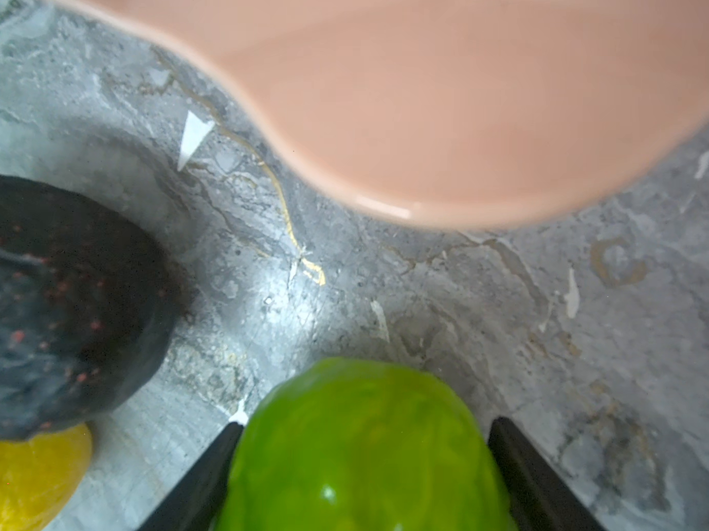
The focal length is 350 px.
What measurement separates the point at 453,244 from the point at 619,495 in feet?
0.277

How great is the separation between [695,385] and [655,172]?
0.055m

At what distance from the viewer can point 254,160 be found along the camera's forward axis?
0.110 metres

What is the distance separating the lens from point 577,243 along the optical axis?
92 millimetres

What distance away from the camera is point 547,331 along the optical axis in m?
0.099

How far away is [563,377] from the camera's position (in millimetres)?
100

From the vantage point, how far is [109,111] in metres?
0.119

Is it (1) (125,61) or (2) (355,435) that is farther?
(1) (125,61)

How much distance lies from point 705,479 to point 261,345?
135 millimetres

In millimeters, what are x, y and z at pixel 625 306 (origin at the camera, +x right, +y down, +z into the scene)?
(74, 10, 93)

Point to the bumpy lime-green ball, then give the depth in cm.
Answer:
(361, 474), 6.8 cm

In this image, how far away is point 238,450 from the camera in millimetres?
80

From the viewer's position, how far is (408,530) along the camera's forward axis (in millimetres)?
66

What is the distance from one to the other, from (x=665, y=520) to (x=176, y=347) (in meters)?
0.163

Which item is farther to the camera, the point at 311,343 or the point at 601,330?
the point at 311,343

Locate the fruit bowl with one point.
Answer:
(479, 100)

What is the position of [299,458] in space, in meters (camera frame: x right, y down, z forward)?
(-0.011, 0.035, 0.070)

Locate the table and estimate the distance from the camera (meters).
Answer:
(693, 340), 0.091 meters

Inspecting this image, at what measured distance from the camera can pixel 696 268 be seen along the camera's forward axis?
3.43 inches

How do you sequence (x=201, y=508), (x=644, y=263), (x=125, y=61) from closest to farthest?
(x=201, y=508)
(x=644, y=263)
(x=125, y=61)
